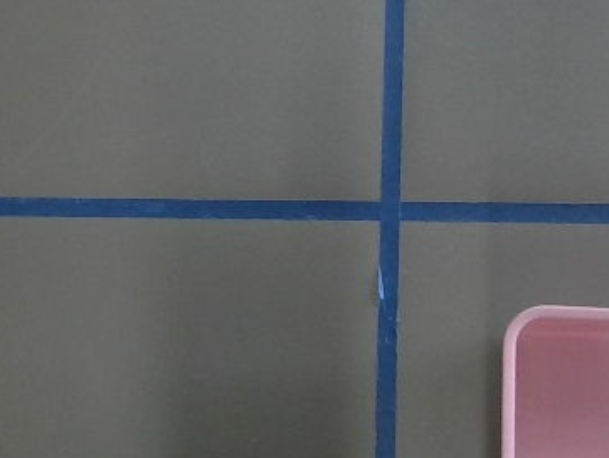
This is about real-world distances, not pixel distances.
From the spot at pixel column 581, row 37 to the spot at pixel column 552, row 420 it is 7.6 inches.
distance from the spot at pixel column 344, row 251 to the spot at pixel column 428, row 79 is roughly 3.9 inches
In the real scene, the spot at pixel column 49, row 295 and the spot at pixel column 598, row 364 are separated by 10.9 inches, point to point.
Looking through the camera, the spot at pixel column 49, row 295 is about 16.2 inches away.
